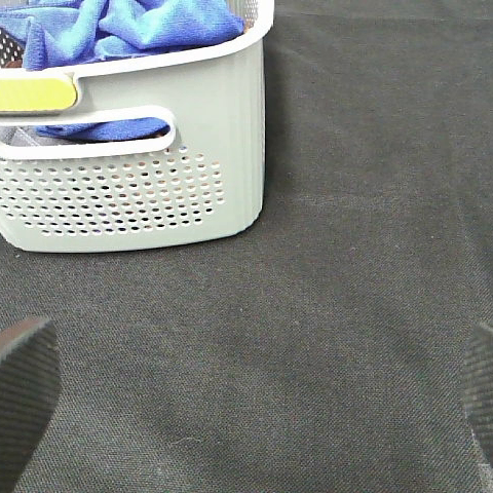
[request] In the gripper frame, how far must I translate up or down so I'm aligned with the yellow strip located at [7, 92], in millimeters?
[reply] 39 millimeters up
[request] Distance from the jaw tips to the pale grey basket located at [124, 195] along the approach axis, in millimeters?
[reply] 269 millimeters
[request] Determine whether the black cloth located at [402, 206] is within 290 millimeters of the end-effector fingertips. Yes or no?
[reply] No
[request] Do we move right or left to line up with the pale grey basket located at [124, 195]?
[reply] Left
[request] Looking at the image, is the yellow strip located at [7, 92] situated on the gripper's left or right?
[reply] Left
